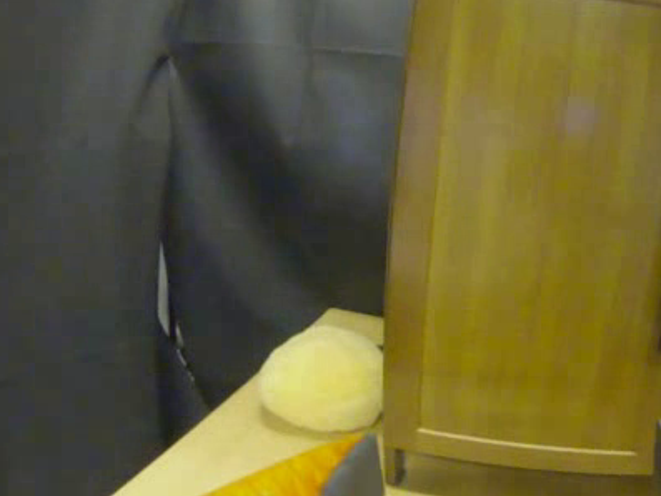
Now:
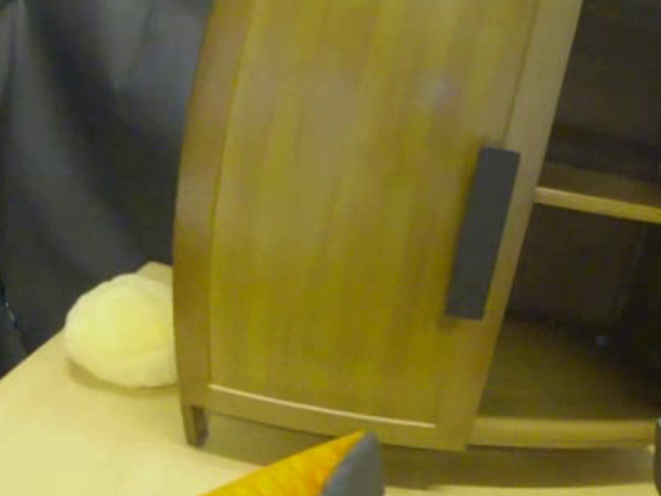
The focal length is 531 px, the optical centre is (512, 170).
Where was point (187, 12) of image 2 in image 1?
[346, 68]
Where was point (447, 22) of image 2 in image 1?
[638, 70]
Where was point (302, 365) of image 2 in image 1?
[511, 407]
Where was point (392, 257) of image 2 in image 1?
[604, 300]
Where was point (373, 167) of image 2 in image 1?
[583, 215]
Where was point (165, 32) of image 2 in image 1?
[339, 92]
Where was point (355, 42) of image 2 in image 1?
[553, 96]
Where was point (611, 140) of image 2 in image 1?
out of view
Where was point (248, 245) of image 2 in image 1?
[461, 296]
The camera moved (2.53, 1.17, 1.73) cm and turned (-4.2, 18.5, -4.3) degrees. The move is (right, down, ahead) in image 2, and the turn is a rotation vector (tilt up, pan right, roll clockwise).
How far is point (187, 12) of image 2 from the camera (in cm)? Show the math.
In image 1: (346, 68)
Lens distortion: too large to triangulate
Estimated depth: about 84.3 cm
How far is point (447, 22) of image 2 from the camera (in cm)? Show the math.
In image 1: (638, 70)
Lens distortion: too large to triangulate
Estimated depth: about 40.2 cm
